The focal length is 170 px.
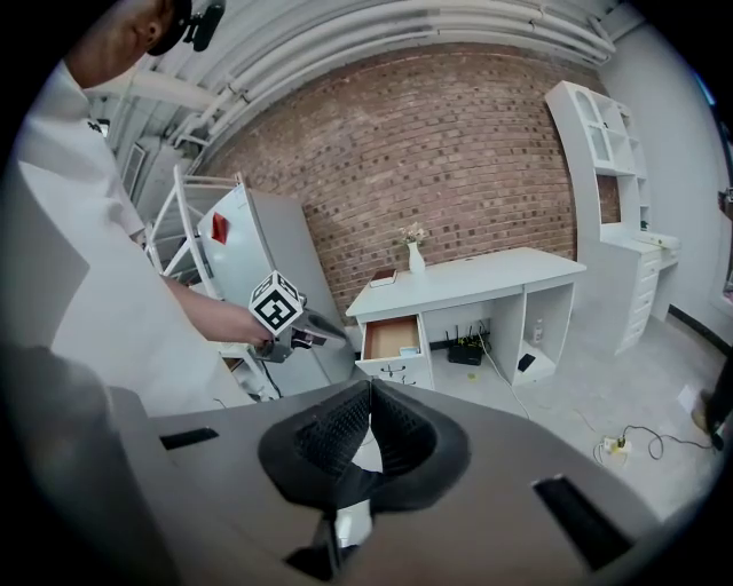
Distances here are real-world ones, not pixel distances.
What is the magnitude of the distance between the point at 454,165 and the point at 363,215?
82.1 cm

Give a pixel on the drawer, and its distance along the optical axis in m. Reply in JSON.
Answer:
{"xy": [394, 338], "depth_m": 1.011}

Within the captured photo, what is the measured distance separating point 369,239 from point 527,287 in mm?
1125

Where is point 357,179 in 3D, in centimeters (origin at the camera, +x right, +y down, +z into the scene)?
(-6.0, -91.4, 123.4)

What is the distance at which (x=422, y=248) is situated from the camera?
52.53 inches

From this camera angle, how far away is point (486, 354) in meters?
1.283

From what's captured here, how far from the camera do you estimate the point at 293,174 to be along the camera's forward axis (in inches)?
51.25

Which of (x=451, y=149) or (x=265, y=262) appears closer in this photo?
(x=265, y=262)

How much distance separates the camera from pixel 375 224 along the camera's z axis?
52.74 inches

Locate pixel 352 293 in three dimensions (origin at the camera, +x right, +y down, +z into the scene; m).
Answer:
(-0.124, -0.009, 1.605)

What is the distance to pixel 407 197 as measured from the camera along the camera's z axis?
1.221 meters

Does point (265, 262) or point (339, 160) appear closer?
point (265, 262)

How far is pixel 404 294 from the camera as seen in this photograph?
0.948 m

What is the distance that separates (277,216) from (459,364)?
178.0 cm

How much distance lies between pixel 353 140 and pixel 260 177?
95.4 centimetres

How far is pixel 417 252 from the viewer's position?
1180mm

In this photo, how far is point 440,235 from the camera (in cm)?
127.0

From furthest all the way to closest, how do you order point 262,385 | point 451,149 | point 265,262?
point 262,385
point 451,149
point 265,262
